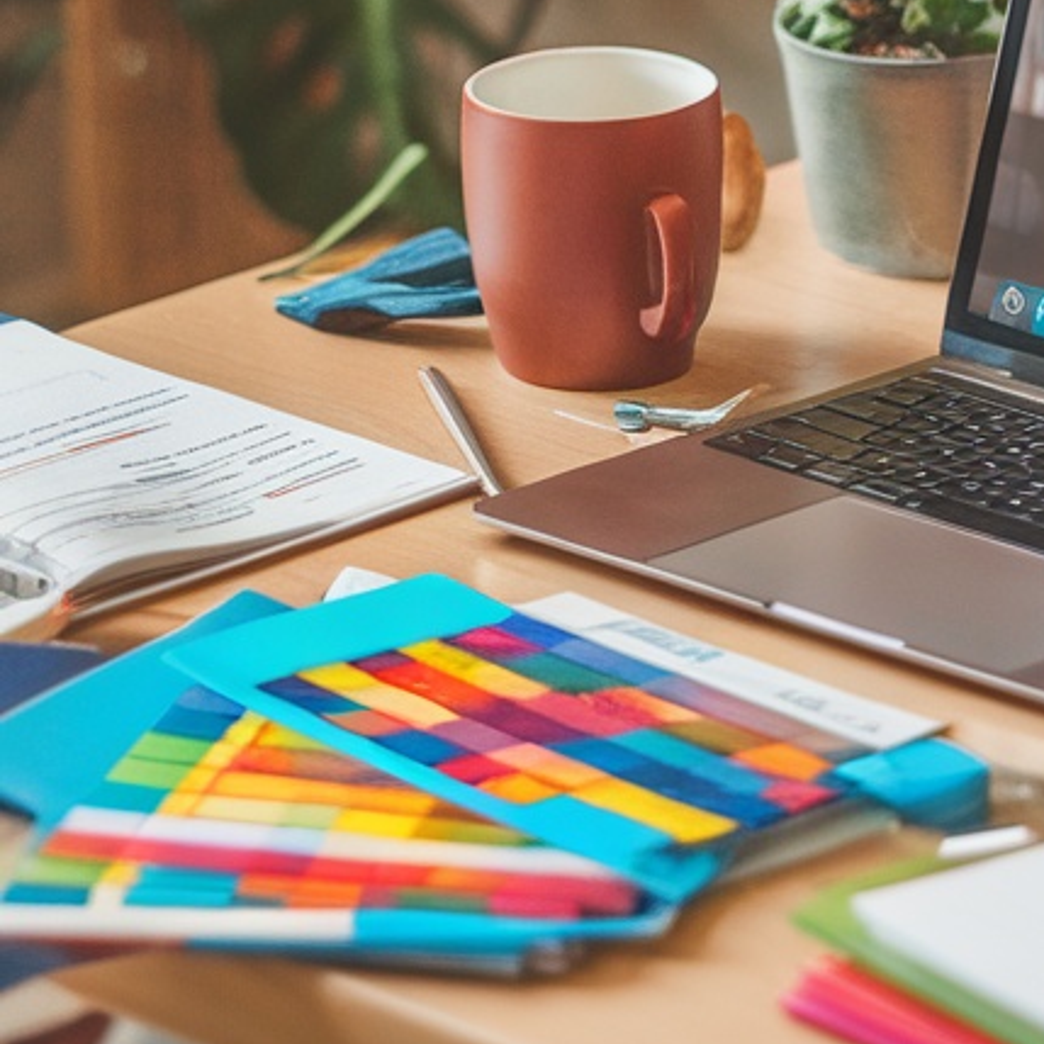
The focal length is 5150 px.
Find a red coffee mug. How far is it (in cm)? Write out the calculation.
Position in the image: (592, 212)
Edge pixels: (590, 52), (597, 385)
Apparent span = sqrt((597 - 590)**2 + (385 - 52)**2) = 333 px
True span ~ 10.8 cm
Depth = focal length * true span / apparent span = 5150 * 10.8 / 333 = 167.0 cm
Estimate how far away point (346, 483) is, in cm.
160.4
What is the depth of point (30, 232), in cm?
315.6
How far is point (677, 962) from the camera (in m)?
1.340
